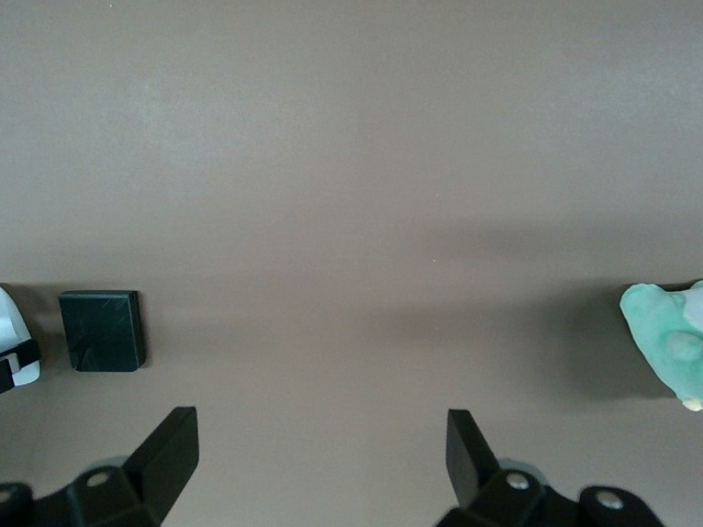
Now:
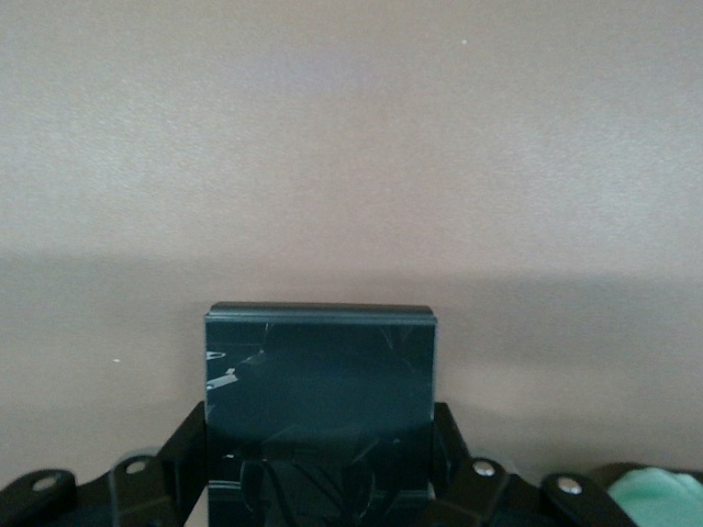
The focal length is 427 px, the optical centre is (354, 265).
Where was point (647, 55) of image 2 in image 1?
[635, 123]
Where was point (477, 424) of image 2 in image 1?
[571, 271]
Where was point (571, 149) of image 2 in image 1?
[606, 163]
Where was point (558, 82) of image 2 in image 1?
[600, 138]
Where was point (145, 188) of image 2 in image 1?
[444, 194]
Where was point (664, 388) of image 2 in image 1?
[645, 251]
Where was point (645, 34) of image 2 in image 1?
[634, 116]
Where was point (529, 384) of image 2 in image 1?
[591, 254]
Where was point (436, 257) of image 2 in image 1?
[554, 209]
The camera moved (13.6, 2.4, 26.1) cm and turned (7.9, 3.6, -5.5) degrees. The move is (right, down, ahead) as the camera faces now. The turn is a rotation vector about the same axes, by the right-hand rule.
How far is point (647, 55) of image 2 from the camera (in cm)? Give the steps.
Same point in image 1: (635, 123)
Lens distortion: small
Without the rotation = (635, 123) rotated by (-7.9, -3.6, 5.5) degrees = (599, 214)
Disparity in y = 214 - 55 = 159 px
Pixels from centre = 214 - 265 = -51 px
Depth = (focal length · move down - pixels from centre · move ahead) / disparity = (427 · 2.4 - (-51) · 26.1) / 159 = (1024.8 - (-1331.1)) / 159 = 2355.9 / 159 = 14.8 cm
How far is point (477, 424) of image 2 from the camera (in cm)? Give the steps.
Same point in image 1: (571, 271)
Lens distortion: small
Without the rotation = (571, 271) rotated by (-7.9, -3.6, 5.5) degrees = (537, 349)
Disparity in y = 349 - 424 = -75 px
Pixels from centre = 349 - 265 = 84 px
Depth = (focal length · move down - pixels from centre · move ahead) / disparity = (427 · 2.4 - 84 · 26.1) / (-75) = (1024.8 - 2192.4) / (-75) = -1167.6 / (-75) = 15.6 cm
